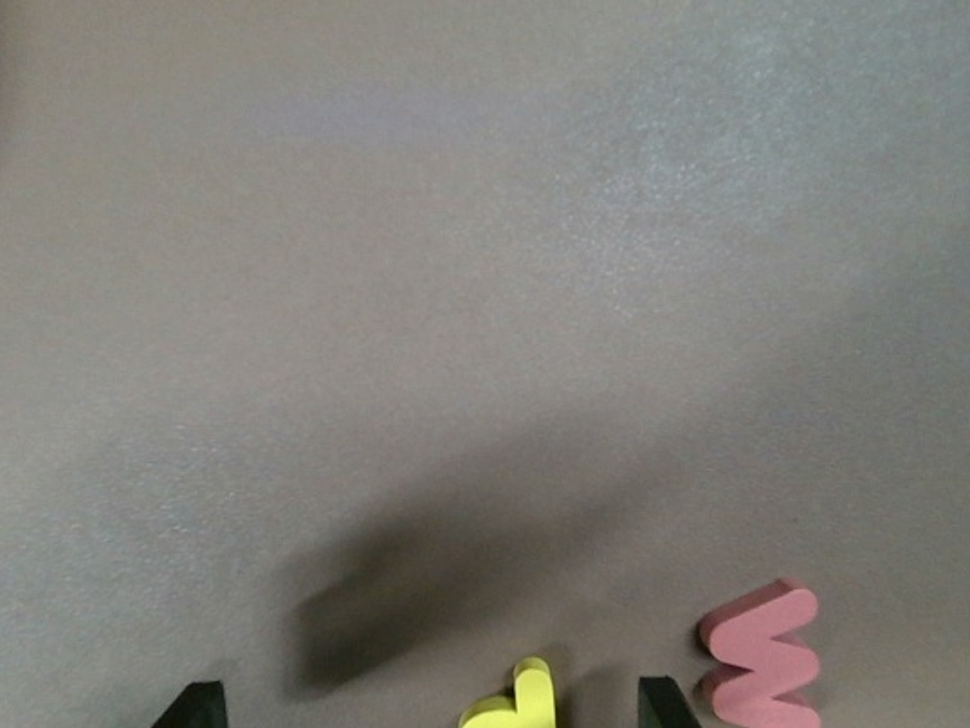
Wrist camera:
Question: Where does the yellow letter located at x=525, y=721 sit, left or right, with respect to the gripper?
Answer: With respect to the fingers, the yellow letter located at x=525, y=721 is located on the right.

